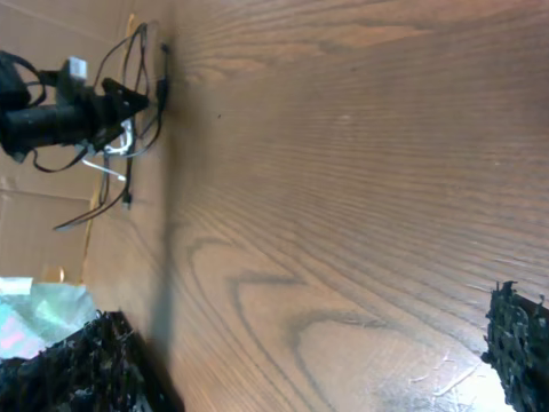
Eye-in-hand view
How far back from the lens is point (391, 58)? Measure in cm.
24.2 centimeters
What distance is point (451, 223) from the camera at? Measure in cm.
19.4 centimeters
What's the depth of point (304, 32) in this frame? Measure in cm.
32.5 centimeters
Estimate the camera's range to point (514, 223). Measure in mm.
169 millimeters
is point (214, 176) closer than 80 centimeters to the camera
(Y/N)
Y
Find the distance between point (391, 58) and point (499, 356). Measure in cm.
20.6 centimeters
